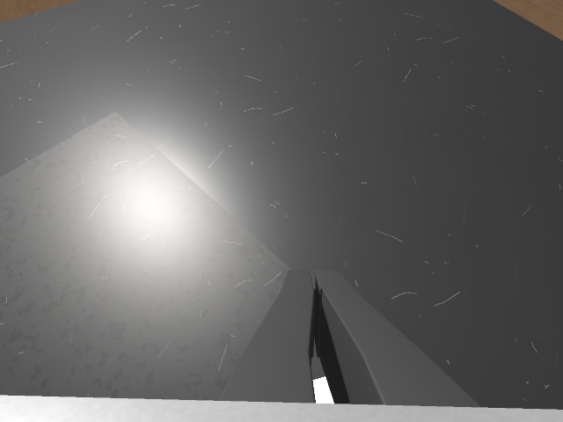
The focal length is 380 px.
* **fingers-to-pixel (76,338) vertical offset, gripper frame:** down 73 millimeters
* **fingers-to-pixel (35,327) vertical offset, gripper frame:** down 68 millimeters
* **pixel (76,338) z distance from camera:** 244 millimeters
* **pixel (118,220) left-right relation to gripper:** left
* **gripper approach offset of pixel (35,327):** 116 millimeters
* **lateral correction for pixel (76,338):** left
